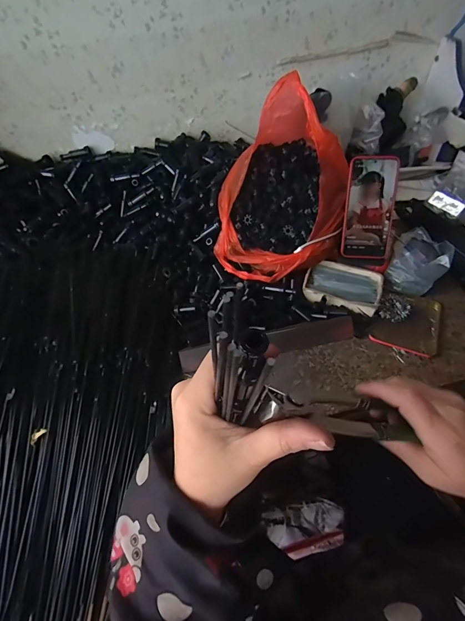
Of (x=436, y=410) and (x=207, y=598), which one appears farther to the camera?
(x=436, y=410)

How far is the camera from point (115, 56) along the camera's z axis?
2.082ft

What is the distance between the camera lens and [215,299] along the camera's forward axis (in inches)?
22.61

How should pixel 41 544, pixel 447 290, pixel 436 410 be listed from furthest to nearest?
pixel 447 290 → pixel 41 544 → pixel 436 410

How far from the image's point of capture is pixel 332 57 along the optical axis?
2.355ft

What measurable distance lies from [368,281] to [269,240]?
194 mm

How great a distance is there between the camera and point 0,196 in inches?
26.76

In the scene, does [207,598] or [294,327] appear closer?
[207,598]

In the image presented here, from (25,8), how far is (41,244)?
393 millimetres

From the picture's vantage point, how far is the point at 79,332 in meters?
0.522

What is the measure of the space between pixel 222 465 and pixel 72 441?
0.325 m

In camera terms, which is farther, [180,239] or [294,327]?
[180,239]

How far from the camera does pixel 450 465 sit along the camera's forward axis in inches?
9.39

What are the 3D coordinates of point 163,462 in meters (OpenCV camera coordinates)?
(-0.048, 0.106, 0.229)

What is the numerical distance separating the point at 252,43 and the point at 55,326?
669 mm

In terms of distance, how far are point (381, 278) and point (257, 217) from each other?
246 millimetres

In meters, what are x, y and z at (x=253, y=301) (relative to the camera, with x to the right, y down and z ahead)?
(0.037, -0.015, 0.568)

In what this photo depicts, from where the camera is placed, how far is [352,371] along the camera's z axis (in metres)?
0.506

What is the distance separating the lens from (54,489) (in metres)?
0.406

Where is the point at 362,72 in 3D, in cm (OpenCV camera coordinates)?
(30.1, -55.0, 75.8)

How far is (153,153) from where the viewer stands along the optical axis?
75.3 cm

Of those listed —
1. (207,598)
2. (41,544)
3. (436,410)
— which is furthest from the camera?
(41,544)

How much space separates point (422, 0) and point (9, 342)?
1.014 metres
